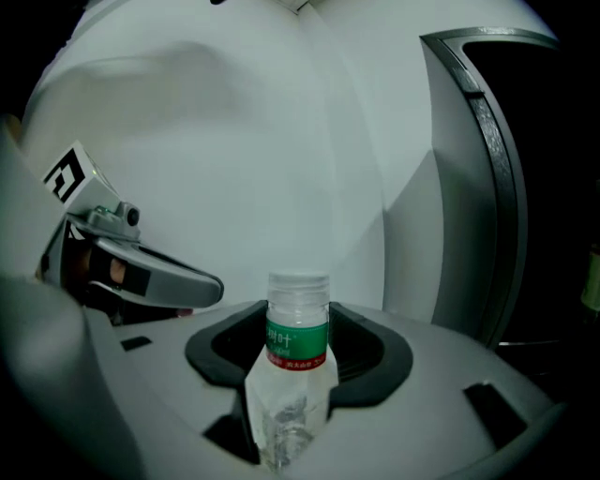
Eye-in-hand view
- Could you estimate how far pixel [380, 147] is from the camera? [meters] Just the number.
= 0.392
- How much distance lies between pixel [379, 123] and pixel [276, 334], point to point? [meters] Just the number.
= 0.619
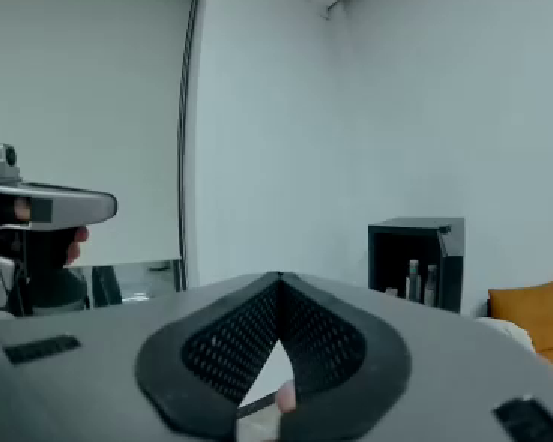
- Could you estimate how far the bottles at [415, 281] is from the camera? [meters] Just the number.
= 0.976
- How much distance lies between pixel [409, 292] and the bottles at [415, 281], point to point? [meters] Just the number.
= 0.057
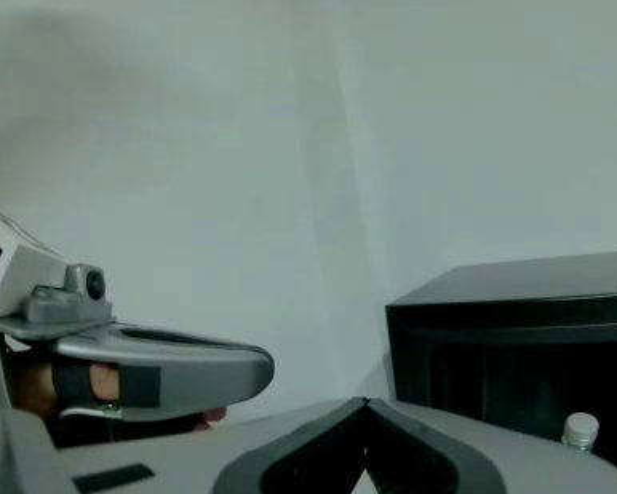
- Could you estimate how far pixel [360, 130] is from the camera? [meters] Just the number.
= 0.564
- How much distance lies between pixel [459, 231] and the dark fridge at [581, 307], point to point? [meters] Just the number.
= 0.384
